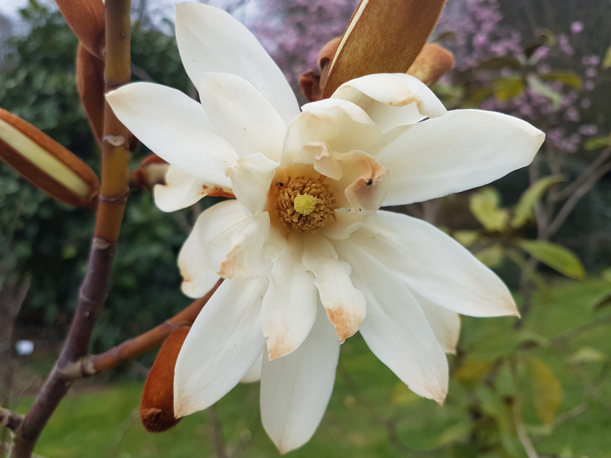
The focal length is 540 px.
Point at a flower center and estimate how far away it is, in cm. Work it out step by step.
Position in the image: (303, 203)
Edges: (276, 198), (332, 208)
Size in the image = sqrt((332 - 276)**2 + (208 - 198)**2) = 57 px
Actual size ~ 1.6 cm
Depth = focal length * actual size / size in the image = 540 * 1.6 / 57 = 15.2 cm
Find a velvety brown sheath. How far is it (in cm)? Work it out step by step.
Position in the image: (162, 386)
Edges: (151, 431), (180, 326)
Size in the image = sqrt((180 - 151)**2 + (431 - 326)**2) = 109 px
Actual size ~ 2.8 cm
Depth = focal length * actual size / size in the image = 540 * 2.8 / 109 = 13.9 cm
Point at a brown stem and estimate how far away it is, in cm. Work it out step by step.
Position in the image: (144, 338)
Edges: (77, 374), (222, 279)
Size in the image = sqrt((222 - 77)**2 + (374 - 279)**2) = 173 px
Actual size ~ 5.0 cm
Depth = focal length * actual size / size in the image = 540 * 5.0 / 173 = 15.6 cm
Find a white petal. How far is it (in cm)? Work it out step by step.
Position in the image: (455, 154)
Edges: (384, 166), (543, 133)
Size in the image = sqrt((543 - 384)**2 + (166 - 133)**2) = 162 px
Actual size ~ 4.2 cm
Depth = focal length * actual size / size in the image = 540 * 4.2 / 162 = 14.0 cm
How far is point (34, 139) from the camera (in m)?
0.155
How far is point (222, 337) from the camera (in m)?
0.136
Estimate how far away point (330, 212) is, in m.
0.155
